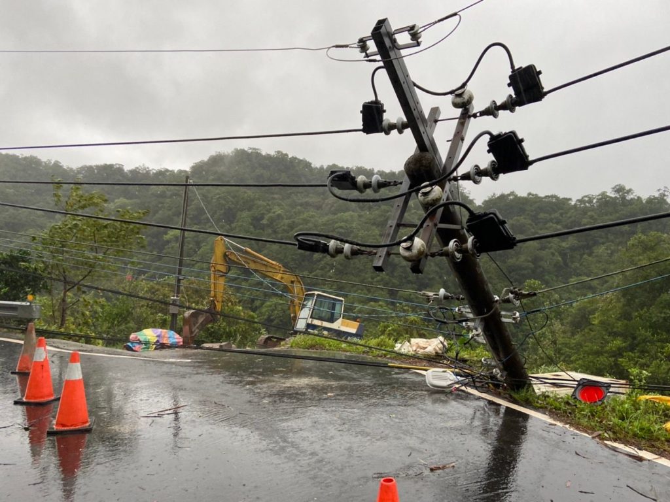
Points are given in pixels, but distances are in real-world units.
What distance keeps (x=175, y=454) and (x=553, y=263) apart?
48050 millimetres

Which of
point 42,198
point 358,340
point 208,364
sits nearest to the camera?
point 208,364

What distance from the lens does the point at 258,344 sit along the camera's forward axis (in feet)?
59.3

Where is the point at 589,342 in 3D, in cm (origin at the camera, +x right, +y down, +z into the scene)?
(1760, 635, 3134)

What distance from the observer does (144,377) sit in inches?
298

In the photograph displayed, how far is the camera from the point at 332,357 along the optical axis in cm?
1203

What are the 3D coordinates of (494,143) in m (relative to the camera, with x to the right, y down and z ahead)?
(1.49, -1.01, 4.26)

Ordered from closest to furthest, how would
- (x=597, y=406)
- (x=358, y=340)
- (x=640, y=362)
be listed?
(x=597, y=406) → (x=358, y=340) → (x=640, y=362)

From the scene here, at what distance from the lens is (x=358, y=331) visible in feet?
78.0

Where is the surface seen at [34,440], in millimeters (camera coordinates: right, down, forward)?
(-2939, 1858, 4438)

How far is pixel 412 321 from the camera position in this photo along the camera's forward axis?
27.0 meters

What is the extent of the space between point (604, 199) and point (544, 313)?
178 ft

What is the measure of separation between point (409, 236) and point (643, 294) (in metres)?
33.1

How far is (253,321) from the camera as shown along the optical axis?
736 centimetres

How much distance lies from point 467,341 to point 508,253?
45.2m

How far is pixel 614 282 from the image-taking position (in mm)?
35688

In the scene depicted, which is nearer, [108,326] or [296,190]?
[108,326]

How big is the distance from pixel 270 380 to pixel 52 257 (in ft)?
42.9

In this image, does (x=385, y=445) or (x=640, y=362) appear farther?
(x=640, y=362)

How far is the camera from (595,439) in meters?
5.47

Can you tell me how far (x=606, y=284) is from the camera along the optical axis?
3666 cm

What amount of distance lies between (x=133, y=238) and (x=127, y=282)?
1560 centimetres

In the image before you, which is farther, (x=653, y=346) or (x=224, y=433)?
(x=653, y=346)
